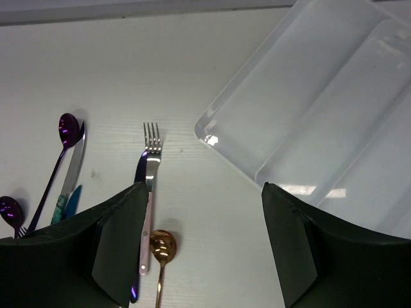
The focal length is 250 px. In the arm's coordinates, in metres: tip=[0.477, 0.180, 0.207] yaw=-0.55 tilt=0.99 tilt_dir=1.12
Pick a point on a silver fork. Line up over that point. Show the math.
Silver fork: at (151, 139)
Spot straight below the gripper: (228, 186)
Gap right in the picture ≈ -0.112 m
Gap up in the picture ≈ 0.071 m
Picture right, in the arm's axes = (cos(yaw), sin(yaw)) = (cos(-0.55), sin(-0.55)) = (0.853, -0.523)
Picture up, in the arm's axes = (-sin(yaw), cos(yaw)) = (0.523, 0.853)
Move = gap right × picture right + gap up × picture up = -0.112 × (0.853, -0.523) + 0.071 × (0.523, 0.853) = (-0.058, 0.119) m
New position = tip + move = (0.477, 0.180) + (-0.058, 0.119) = (0.419, 0.299) m
Length of the move = √((-0.058)² + 0.119²) = 0.132 m
Lined up before moving (within 0.02 m)? 0.132 ≥ 0.02, so no
